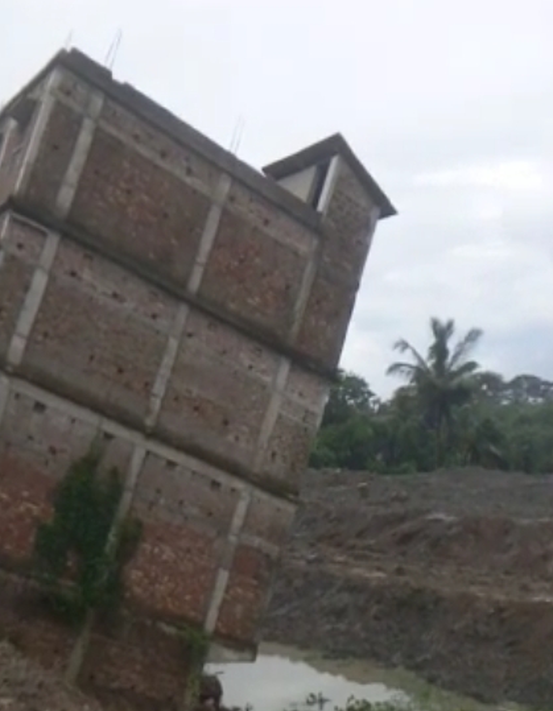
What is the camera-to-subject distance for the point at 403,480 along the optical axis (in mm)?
44616

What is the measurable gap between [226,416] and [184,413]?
2.70ft

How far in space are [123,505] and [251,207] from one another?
18.9ft

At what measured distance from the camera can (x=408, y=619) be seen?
2994cm

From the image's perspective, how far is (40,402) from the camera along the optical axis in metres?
14.8

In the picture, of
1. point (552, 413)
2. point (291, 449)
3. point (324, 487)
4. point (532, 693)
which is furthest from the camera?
point (552, 413)

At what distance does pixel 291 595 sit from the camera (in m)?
34.7

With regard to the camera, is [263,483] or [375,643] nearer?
[263,483]

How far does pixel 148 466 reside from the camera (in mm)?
15823

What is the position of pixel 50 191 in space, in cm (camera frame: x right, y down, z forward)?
(-356, -258, 1518)

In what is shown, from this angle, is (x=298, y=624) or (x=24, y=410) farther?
(x=298, y=624)

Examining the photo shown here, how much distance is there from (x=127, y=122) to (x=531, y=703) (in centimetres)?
1695

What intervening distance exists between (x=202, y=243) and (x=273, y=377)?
272 centimetres

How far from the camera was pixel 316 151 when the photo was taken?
1871 centimetres

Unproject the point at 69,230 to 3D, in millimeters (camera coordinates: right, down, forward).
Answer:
(-3276, -1982, 15197)

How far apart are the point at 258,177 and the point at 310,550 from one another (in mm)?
24384

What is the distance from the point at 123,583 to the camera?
15321 mm

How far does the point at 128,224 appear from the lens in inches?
628

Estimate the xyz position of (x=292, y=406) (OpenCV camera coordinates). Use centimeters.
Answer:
(29, 94, 1752)

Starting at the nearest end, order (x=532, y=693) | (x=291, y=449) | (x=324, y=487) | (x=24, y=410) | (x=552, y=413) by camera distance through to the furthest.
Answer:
(x=24, y=410)
(x=291, y=449)
(x=532, y=693)
(x=324, y=487)
(x=552, y=413)

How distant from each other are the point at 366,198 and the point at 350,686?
13.4m

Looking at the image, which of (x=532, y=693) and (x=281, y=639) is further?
(x=281, y=639)

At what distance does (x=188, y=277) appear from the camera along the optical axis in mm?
16436
